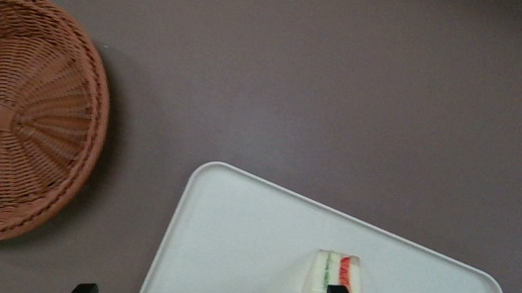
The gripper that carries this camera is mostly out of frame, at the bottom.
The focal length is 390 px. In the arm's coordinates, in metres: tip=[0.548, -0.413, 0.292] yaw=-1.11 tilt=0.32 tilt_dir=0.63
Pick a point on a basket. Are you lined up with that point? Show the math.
Basket: pixel (18, 98)
Spot straight below the gripper: (247, 248)
Error right in the picture ~ -0.281 m
Error up in the picture ~ 0.187 m
Picture right, in the arm's axes = (cos(yaw), sin(yaw)) = (cos(-1.11), sin(-1.11)) = (0.445, -0.896)
Picture up, in the arm's axes = (-sin(yaw), cos(yaw)) = (0.896, 0.445)
Move = error right * picture right + error up * picture up = -0.281 * (0.445, -0.896) + 0.187 * (0.896, 0.445) = (0.043, 0.335) m
Goal = tip + move = (0.548, -0.413) + (0.043, 0.335) = (0.591, -0.078) m
Length of the move = sqrt(0.043**2 + 0.335**2) = 0.338 m
Lined up (within 0.02 m)? 0.338 >= 0.02, so no
